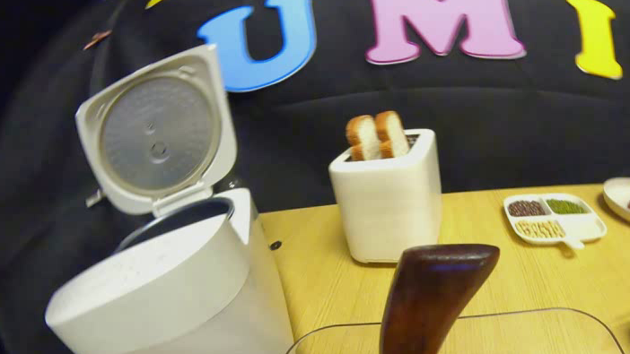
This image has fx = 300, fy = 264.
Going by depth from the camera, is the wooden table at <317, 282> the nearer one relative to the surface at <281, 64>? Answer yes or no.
Yes

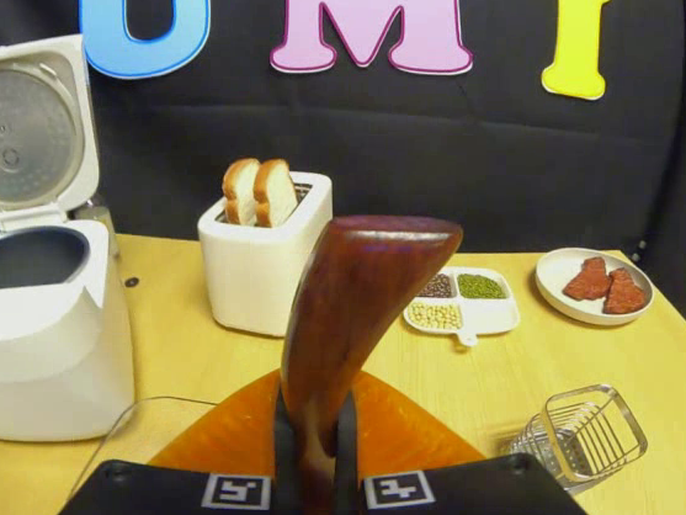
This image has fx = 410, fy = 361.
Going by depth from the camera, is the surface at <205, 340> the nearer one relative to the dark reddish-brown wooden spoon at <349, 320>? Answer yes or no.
No

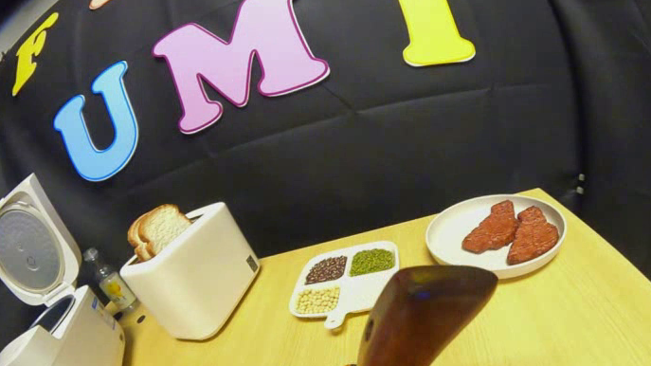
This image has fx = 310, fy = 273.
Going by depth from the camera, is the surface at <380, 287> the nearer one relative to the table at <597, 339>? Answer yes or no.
No

